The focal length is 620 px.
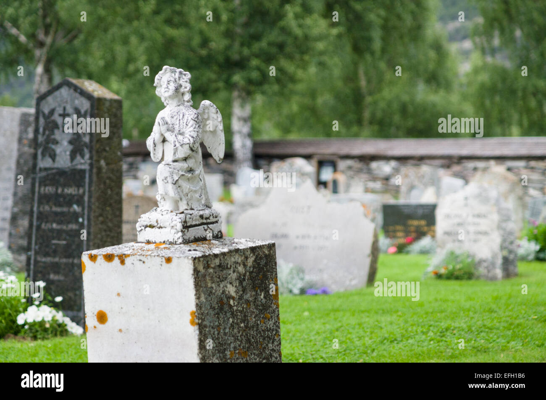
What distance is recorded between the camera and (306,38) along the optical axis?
2066cm

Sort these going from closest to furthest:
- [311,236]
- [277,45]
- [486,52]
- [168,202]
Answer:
1. [168,202]
2. [311,236]
3. [277,45]
4. [486,52]

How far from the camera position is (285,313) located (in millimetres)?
7090

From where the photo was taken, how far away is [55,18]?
23.0 m

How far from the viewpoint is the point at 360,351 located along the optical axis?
18.5 feet

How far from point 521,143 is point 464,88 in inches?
518

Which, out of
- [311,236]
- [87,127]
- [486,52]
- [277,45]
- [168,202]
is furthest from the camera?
[486,52]

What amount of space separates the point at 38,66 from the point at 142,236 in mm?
20906

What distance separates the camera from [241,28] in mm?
21375

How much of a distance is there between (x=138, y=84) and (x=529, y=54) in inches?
579

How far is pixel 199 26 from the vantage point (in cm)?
2030

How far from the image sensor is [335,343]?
581cm

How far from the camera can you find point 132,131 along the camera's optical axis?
32531mm

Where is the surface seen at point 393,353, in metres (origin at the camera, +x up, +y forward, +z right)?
(-1.36, 5.52, 1.07)

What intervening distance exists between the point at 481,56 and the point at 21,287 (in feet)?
75.5

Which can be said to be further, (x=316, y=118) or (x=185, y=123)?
(x=316, y=118)

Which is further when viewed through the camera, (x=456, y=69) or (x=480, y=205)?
(x=456, y=69)

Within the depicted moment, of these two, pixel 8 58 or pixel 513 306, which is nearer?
pixel 513 306

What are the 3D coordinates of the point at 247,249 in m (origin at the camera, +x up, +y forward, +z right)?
(-0.33, 4.13, -0.17)

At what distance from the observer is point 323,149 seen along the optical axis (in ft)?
79.6

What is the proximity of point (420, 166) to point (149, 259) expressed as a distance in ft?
65.1

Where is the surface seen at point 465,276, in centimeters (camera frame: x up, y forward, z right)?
(-110, 888, 276)

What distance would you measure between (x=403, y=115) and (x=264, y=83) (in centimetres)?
913
